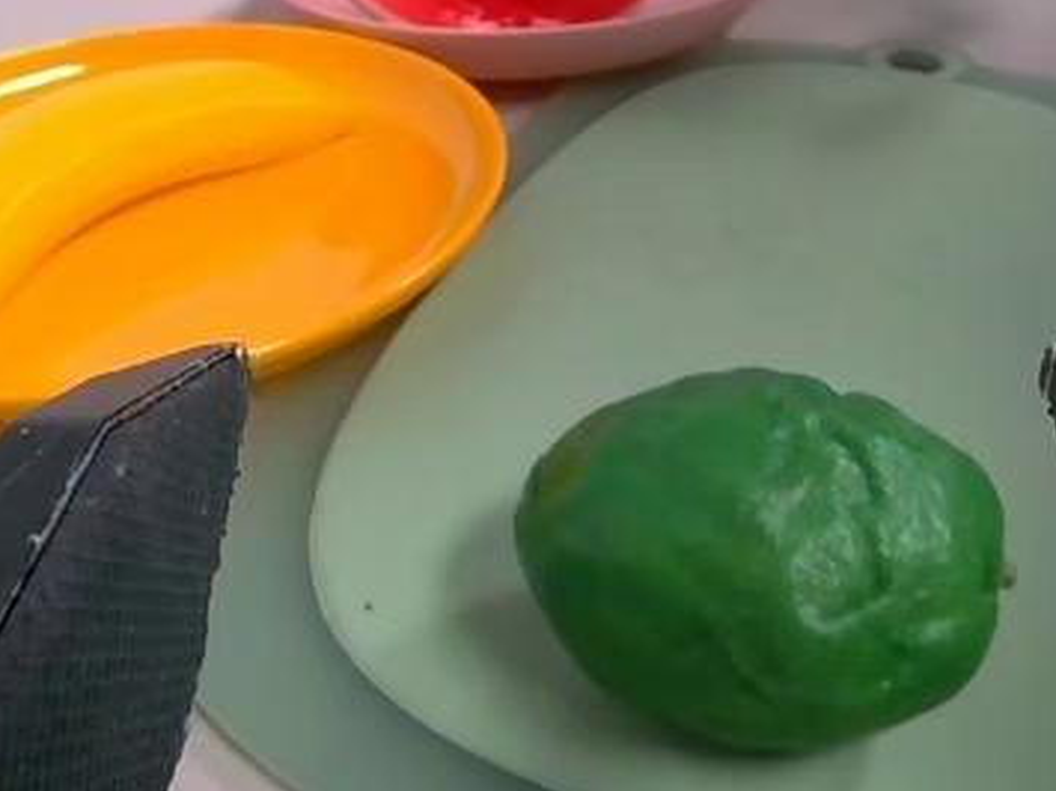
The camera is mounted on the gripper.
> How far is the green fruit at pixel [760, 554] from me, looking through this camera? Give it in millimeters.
The green fruit at pixel [760, 554] sits about 155 millimeters away.
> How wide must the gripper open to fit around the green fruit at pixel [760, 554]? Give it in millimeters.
Maybe 67 millimeters.
